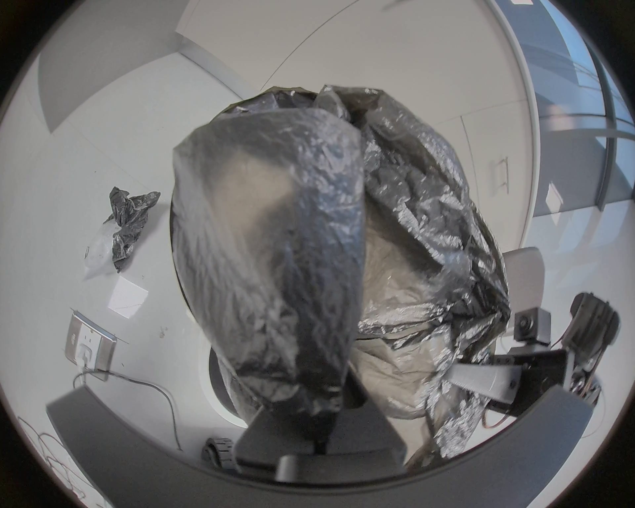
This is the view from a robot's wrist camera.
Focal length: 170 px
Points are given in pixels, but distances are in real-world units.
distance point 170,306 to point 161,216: 7.9 in.
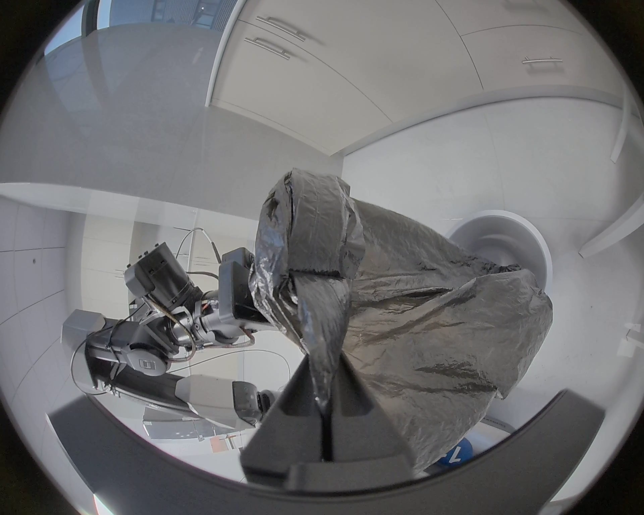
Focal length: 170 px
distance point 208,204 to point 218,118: 15.0 in.
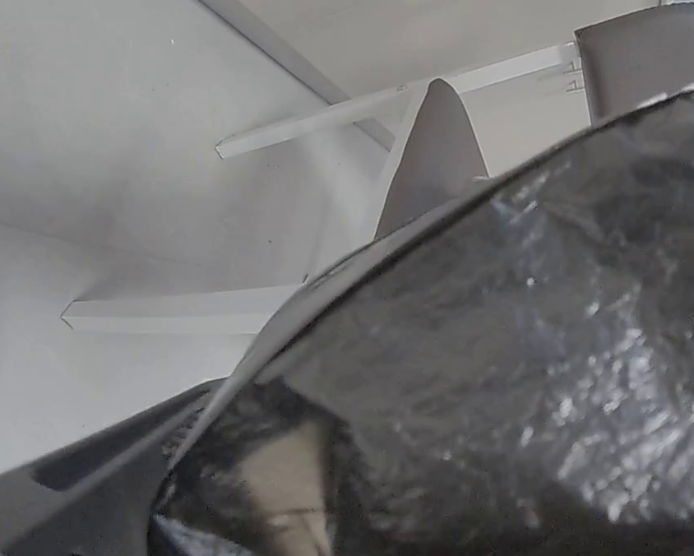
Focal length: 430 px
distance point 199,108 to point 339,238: 18.3 in.
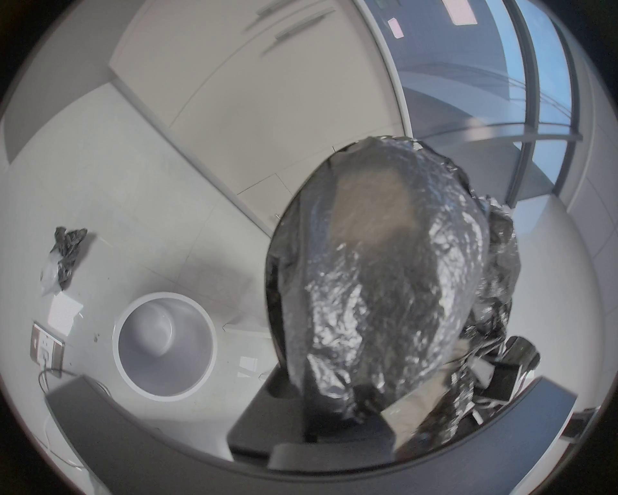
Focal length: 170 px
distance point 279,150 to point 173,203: 17.1 in.
